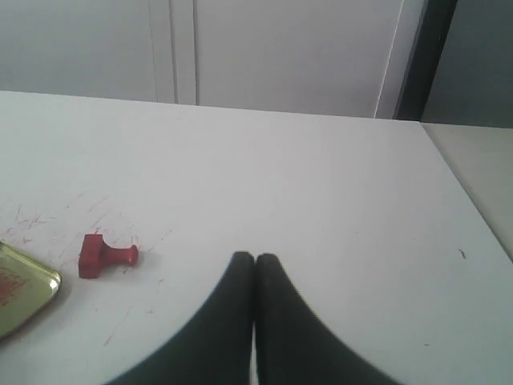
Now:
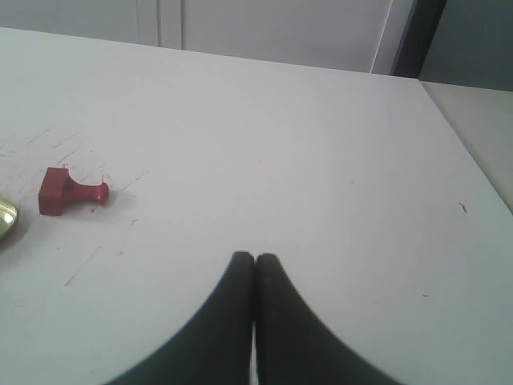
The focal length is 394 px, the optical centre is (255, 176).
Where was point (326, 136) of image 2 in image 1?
[333, 187]
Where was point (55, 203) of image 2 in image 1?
[93, 267]
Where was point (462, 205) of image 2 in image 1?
[462, 252]
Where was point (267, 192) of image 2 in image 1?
[279, 246]
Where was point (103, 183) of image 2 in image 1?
[133, 245]
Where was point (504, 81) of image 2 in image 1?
[507, 114]
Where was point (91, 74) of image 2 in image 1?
[117, 137]
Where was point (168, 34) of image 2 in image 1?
[184, 90]
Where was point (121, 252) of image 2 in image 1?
[151, 311]
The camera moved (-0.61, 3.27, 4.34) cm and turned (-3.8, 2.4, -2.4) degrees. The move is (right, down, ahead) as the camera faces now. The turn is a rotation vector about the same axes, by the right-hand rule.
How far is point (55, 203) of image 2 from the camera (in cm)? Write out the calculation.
In image 1: (93, 267)
Lens distortion: small
Corrected for the turn = (93, 267) rotated by (3.8, -2.4, 2.4) degrees = (72, 234)
Disparity in y = 234 - 203 = 31 px
Pixels from centre = 234 - 176 = 58 px
Depth = (focal length · move down - pixels from centre · move ahead) / disparity = (394 · 3.27 - 58 · 4.34) / 31 = (1288.38 - 251.72) / 31 = 1036.66 / 31 = 33.4 cm
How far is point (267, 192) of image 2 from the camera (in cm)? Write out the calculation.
In image 1: (279, 246)
Lens distortion: small
Corrected for the turn = (279, 246) rotated by (3.8, -2.4, 2.4) degrees = (260, 220)
Disparity in y = 220 - 192 = 28 px
Pixels from centre = 220 - 176 = 44 px
Depth = (focal length · move down - pixels from centre · move ahead) / disparity = (394 · 3.27 - 44 · 4.34) / 28 = (1288.38 - 190.96) / 28 = 1097.42 / 28 = 39.2 cm
